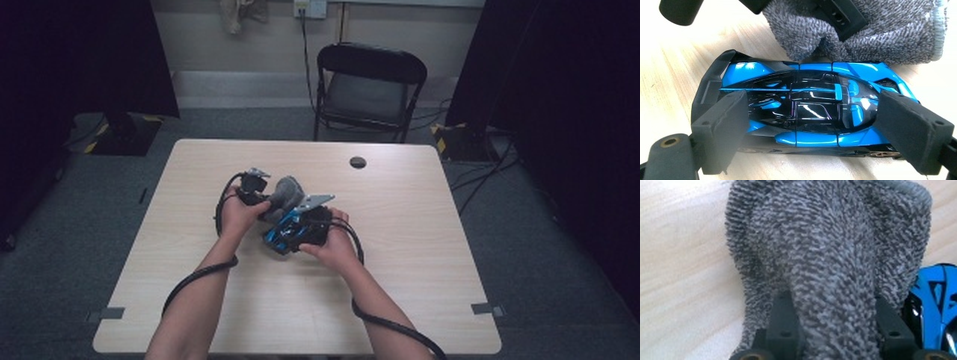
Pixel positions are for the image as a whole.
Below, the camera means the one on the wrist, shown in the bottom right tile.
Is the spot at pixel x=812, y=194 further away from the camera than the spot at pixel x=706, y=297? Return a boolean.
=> false
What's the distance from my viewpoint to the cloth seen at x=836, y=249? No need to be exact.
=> 8 cm
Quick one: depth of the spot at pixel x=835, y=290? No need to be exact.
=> 8 cm
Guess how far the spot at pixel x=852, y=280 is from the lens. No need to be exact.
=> 8 cm
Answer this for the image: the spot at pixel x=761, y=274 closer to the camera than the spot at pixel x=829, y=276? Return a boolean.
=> false
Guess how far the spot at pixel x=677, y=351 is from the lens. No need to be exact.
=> 12 cm
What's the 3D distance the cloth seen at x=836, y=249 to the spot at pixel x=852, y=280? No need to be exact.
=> 1 cm
